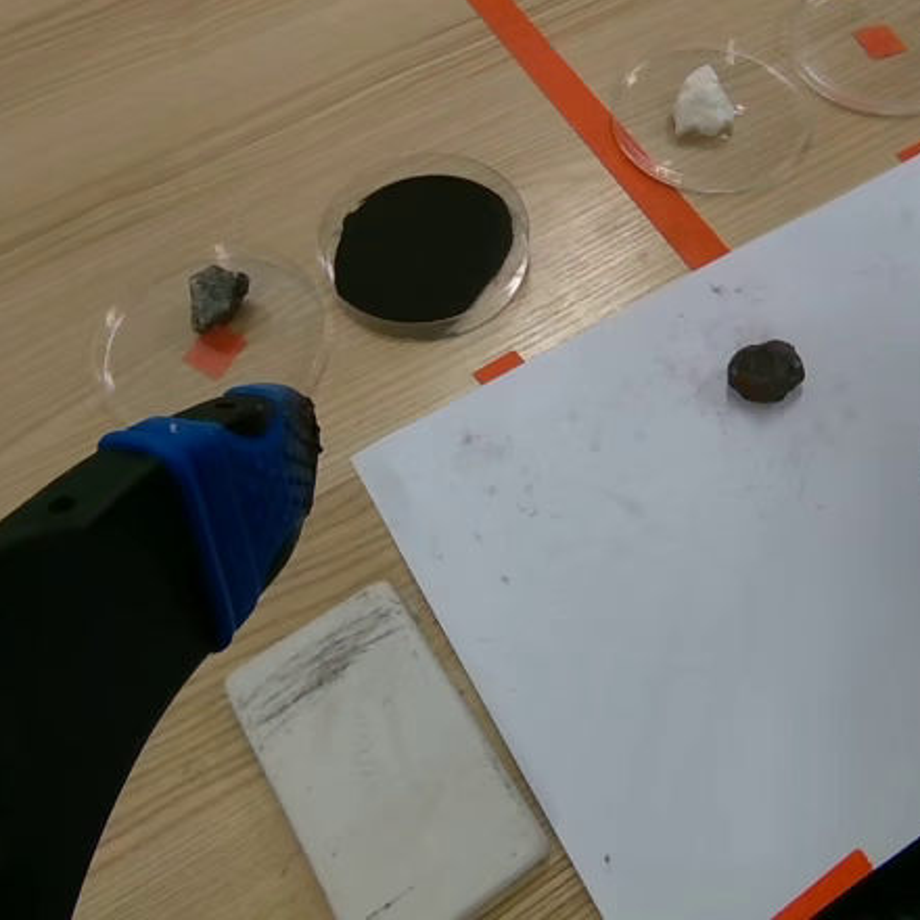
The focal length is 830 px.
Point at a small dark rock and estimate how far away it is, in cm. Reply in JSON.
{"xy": [766, 371], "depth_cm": 31.2}
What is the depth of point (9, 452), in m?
0.32
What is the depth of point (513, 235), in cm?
35.8
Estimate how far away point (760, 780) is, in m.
0.26
